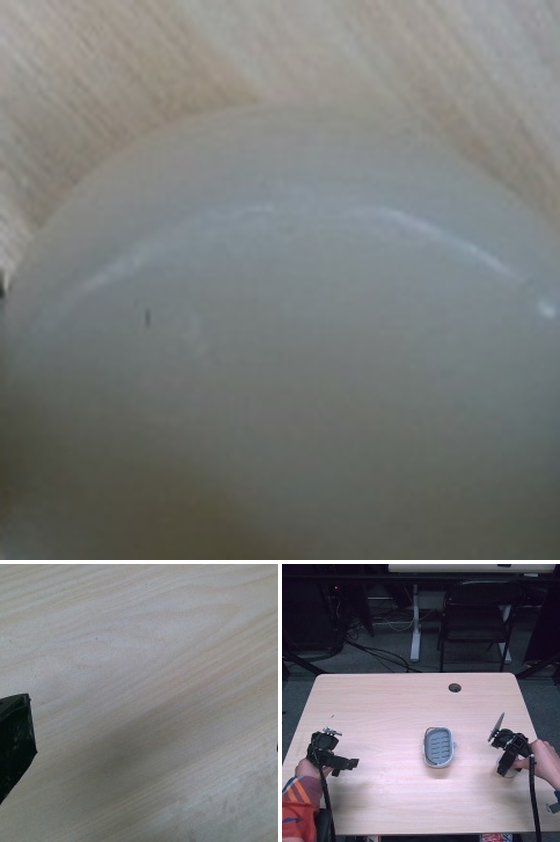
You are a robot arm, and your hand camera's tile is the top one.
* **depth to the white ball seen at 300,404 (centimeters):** 7.6
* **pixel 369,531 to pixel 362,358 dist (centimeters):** 1.8
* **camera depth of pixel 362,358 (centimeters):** 7.5
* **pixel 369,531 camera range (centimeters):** 8.1
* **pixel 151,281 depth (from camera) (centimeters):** 7.2
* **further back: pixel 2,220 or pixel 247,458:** pixel 2,220
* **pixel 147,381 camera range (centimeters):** 7.5
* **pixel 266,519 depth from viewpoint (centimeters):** 8.0
